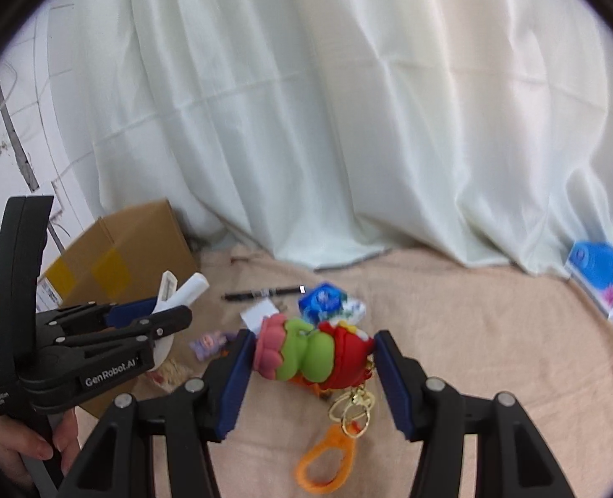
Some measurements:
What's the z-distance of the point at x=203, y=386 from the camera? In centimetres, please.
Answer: 7.0 centimetres
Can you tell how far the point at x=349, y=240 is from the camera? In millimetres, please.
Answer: 431 millimetres
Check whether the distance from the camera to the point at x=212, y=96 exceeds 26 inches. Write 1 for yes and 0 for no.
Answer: 0
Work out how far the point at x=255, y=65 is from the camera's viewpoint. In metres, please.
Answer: 0.282 metres
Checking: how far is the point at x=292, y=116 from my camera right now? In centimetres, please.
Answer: 32.7 centimetres
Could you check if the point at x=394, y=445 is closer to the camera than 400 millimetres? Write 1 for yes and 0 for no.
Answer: 1
